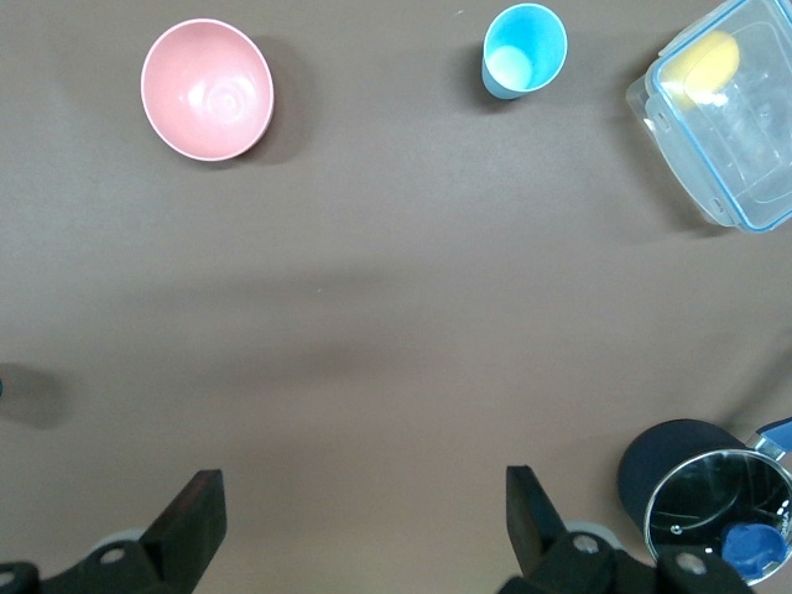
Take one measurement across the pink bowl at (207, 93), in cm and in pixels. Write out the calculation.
True span: about 13.1 cm
Edge pixels: (141, 89), (272, 89)
Apparent span = 272 - 141 = 131 px
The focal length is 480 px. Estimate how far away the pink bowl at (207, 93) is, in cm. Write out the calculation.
Depth = focal length * true span / apparent span = 480 * 13.1 / 131 = 48.0 cm
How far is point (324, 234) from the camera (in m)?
0.553
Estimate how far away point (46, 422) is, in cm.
60.4
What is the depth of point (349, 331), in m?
0.573
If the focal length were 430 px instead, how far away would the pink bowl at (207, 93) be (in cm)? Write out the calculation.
Depth = focal length * true span / apparent span = 430 * 13.1 / 131 = 43.0 cm
